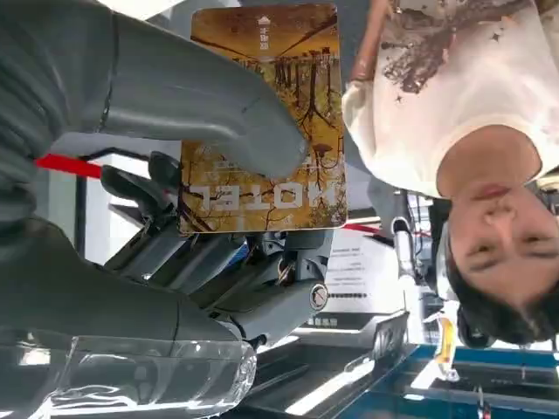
Question: Report the depth value at the surface at [105, 246].
Answer: 3.321 m.

Question: Report the depth value at the surface at [383, 80].
Answer: 0.688 m.

Question: Report the depth value at the surface at [482, 105].
Answer: 0.602 m.

